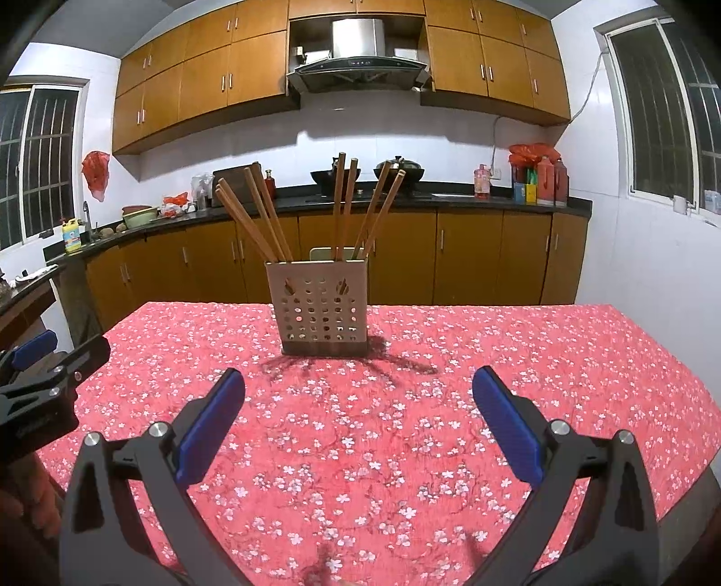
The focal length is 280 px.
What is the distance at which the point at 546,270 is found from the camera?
1.514m

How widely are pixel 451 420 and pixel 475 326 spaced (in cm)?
22.7

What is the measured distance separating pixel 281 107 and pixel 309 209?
90.4cm

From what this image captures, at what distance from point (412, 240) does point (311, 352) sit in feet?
3.932

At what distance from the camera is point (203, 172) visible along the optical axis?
1.813 m

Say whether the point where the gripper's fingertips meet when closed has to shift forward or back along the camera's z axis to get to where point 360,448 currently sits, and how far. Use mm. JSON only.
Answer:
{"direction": "forward", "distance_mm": 111}

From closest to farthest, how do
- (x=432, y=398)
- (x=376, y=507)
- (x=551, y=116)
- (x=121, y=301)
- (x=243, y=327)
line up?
(x=376, y=507)
(x=432, y=398)
(x=243, y=327)
(x=121, y=301)
(x=551, y=116)

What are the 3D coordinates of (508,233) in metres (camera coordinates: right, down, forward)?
(0.877, -0.357, 1.437)

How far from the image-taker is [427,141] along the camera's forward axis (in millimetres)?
1743

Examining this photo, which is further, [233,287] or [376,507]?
[233,287]

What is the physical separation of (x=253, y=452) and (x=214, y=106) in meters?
1.946

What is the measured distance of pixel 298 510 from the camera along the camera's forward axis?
6.84 inches

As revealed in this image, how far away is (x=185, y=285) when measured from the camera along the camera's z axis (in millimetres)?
1573

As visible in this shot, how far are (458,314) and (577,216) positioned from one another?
1.631 metres

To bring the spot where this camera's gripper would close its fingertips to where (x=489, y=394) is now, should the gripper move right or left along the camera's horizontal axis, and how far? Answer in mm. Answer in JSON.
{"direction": "right", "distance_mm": 49}

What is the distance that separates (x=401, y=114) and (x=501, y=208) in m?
0.990

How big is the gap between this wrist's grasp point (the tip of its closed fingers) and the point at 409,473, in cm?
15.6

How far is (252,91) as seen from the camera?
1.292m

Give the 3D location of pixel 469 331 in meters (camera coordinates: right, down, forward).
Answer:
(0.186, 0.062, 0.439)

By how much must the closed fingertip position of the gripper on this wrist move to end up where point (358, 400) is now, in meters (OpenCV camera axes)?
(-0.003, 0.086, 0.174)

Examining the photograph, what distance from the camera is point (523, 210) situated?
1.382m

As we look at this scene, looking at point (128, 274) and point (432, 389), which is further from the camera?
point (128, 274)

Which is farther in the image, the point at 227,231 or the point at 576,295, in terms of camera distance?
the point at 576,295

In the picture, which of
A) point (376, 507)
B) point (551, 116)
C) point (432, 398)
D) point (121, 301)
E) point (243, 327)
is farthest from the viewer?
point (551, 116)

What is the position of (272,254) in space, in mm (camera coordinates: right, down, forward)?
(-110, -49, 336)

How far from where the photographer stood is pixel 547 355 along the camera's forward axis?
1.161ft

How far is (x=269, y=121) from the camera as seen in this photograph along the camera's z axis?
1.690 m
